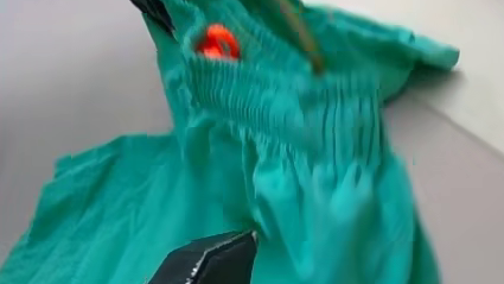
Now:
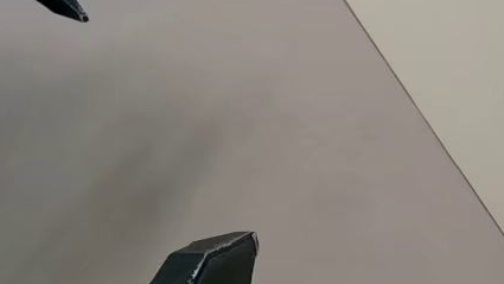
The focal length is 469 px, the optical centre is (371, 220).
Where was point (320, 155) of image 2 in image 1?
hidden
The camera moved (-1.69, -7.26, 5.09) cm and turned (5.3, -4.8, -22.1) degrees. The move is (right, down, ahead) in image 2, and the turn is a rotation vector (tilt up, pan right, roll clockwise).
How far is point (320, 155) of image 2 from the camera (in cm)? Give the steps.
Same point in image 1: hidden, so can't triangulate
Depth by eye ≈ 37.2 cm
